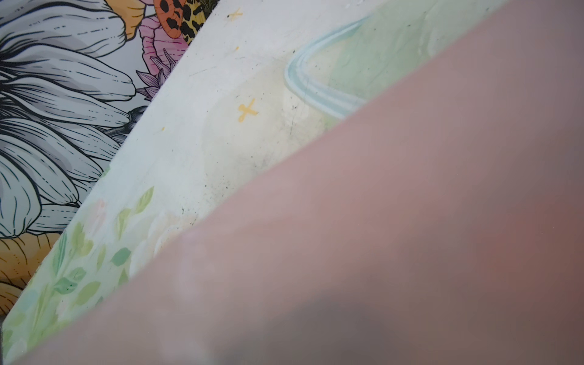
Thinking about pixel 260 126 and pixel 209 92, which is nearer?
pixel 260 126

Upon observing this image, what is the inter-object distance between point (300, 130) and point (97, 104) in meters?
0.296

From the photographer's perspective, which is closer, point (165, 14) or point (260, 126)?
point (260, 126)

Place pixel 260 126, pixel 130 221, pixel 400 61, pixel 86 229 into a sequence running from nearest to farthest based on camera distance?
pixel 400 61 < pixel 260 126 < pixel 130 221 < pixel 86 229

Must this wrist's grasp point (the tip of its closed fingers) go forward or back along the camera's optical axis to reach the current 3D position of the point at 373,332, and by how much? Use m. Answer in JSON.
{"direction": "back", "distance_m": 0.024}

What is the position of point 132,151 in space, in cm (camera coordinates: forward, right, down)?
(24.2, -18.1, -4.6)

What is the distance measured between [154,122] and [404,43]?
25.7cm

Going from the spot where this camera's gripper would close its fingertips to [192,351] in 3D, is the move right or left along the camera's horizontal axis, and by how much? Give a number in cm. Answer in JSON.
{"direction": "left", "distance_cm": 2.8}

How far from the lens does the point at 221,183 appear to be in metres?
0.172

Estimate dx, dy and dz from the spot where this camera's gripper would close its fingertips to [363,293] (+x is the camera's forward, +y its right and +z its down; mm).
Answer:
(15, 42, -1)

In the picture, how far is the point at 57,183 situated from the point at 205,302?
0.986 feet

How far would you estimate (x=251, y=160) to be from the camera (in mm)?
166

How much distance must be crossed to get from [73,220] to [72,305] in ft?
0.325

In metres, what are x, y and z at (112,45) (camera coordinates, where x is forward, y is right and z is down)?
(0.260, -0.219, -0.176)

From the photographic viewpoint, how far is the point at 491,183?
0.331ft

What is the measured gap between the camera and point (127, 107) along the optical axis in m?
0.299

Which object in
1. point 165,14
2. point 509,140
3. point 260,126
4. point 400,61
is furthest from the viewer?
point 165,14

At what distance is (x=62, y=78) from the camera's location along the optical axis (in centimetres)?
24.2

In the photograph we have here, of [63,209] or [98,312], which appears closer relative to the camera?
[98,312]

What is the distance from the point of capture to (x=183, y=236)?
172 mm

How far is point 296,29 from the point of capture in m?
0.188

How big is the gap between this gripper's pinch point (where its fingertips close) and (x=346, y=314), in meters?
0.038

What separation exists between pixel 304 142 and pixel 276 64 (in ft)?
0.286

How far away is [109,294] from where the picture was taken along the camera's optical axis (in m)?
0.190

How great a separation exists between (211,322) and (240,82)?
0.191 meters

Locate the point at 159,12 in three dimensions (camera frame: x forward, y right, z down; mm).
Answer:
(279, -171, -230)

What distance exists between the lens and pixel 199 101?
0.712ft
